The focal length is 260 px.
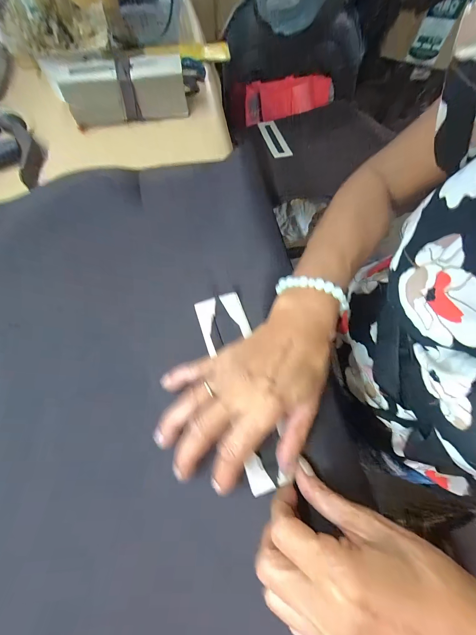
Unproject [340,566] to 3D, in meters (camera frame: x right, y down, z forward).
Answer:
(0.050, 0.122, 0.130)

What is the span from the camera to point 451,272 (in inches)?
6.41

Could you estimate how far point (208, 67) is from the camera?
43.5cm

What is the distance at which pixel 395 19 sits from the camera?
3.284ft

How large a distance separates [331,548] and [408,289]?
17.5 centimetres

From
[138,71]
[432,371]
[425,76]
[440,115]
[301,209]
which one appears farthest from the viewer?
[425,76]

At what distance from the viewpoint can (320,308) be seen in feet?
0.667

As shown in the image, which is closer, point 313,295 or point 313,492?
point 313,492

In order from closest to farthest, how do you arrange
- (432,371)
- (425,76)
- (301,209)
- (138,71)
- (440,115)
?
1. (440,115)
2. (432,371)
3. (138,71)
4. (301,209)
5. (425,76)

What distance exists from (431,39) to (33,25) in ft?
4.833

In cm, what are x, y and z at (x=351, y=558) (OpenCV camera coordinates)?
(5.7, 12.1, 13.3)

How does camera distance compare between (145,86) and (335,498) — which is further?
(145,86)

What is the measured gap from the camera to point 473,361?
17.7 cm

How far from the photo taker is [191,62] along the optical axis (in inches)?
16.22

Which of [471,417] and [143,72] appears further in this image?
[143,72]

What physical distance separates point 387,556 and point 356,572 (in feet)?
0.065

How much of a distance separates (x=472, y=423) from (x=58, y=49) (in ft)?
1.927

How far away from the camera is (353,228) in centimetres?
24.0

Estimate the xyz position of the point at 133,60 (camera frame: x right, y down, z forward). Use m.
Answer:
(-0.131, -0.321, 0.332)

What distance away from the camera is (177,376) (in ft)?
0.689

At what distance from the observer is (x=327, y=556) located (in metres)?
0.134

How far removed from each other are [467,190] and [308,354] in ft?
0.462

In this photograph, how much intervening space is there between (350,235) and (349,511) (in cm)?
20.8
